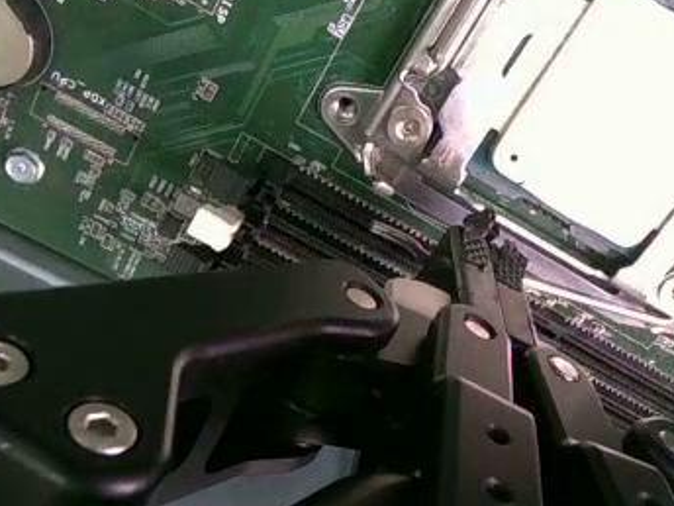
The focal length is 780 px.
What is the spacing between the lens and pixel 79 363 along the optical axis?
80 millimetres

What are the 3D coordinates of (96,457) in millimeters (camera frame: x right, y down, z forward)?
(-21, 18, 70)

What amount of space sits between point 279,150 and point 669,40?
7.9 centimetres

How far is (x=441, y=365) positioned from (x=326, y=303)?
0.02m

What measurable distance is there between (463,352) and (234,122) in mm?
77

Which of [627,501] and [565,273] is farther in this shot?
[565,273]

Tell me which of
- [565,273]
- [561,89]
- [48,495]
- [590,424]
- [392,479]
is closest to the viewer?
[48,495]

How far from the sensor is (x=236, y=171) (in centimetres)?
15.0

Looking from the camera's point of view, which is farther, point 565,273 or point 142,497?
point 565,273

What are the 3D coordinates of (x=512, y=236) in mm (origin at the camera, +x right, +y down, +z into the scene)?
(38, -4, 166)

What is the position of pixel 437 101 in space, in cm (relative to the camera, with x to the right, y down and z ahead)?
(2.0, -2.9, 15.2)

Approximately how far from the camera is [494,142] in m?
0.15

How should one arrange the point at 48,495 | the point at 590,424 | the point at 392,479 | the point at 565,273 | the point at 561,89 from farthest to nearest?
the point at 565,273
the point at 561,89
the point at 590,424
the point at 392,479
the point at 48,495

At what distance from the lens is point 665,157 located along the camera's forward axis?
150 mm

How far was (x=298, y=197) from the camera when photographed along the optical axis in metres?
0.17

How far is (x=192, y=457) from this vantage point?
0.318ft

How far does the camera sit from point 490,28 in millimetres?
144

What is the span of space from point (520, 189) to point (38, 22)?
0.10m

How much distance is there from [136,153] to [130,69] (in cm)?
1.7

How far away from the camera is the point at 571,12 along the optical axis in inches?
5.56

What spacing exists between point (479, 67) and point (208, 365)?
85 millimetres

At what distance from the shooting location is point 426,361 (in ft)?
0.37

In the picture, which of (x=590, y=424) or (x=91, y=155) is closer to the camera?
(x=590, y=424)
